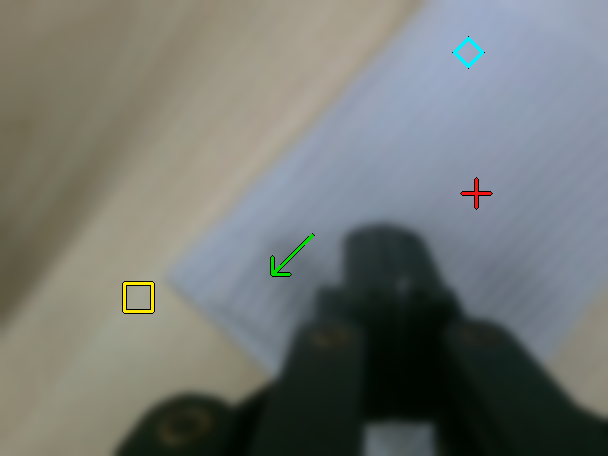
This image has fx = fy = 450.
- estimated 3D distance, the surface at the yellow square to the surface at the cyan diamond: 10.3 cm.
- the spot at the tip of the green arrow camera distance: 10.7 cm.
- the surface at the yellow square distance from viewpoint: 11.8 cm.
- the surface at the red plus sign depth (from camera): 10.2 cm.
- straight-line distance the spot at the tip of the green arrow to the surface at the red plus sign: 5.1 cm.
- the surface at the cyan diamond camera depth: 10.8 cm.
